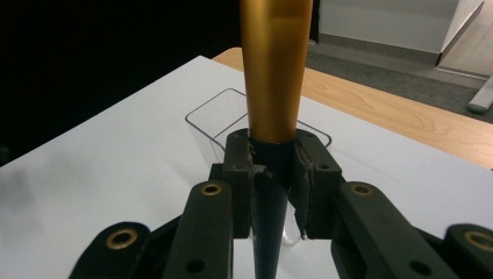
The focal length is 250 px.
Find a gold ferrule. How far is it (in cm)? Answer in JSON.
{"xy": [274, 19], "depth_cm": 6.9}
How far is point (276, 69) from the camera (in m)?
0.077
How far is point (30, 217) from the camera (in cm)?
32.8
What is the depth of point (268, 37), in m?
0.072
